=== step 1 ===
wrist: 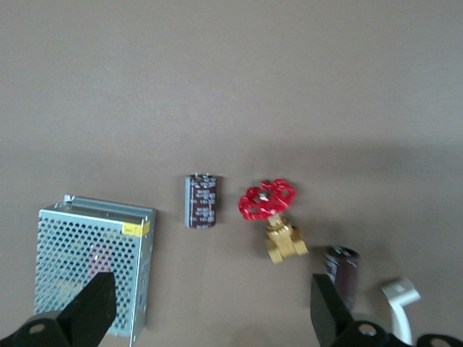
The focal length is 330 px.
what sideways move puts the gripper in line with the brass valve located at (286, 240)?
Approximately 2.3 in right.
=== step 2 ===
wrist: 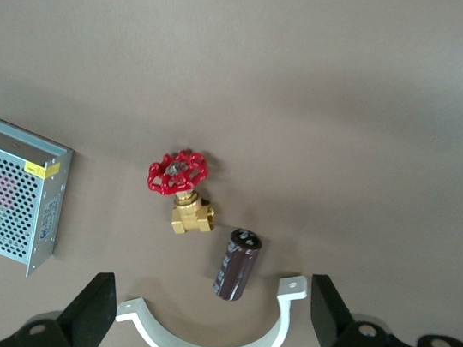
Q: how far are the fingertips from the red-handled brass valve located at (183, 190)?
Distance is 4.2 in.
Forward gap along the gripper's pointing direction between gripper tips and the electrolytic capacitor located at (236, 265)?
5.0 in or so.
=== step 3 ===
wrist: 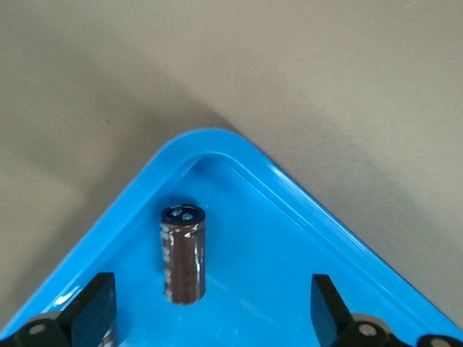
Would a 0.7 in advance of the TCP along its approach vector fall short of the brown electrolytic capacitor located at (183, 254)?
yes
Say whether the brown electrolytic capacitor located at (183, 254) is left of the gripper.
yes
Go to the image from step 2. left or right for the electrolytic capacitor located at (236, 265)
Looks like right.
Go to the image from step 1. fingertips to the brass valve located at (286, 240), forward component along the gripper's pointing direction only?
It's 5.3 in.
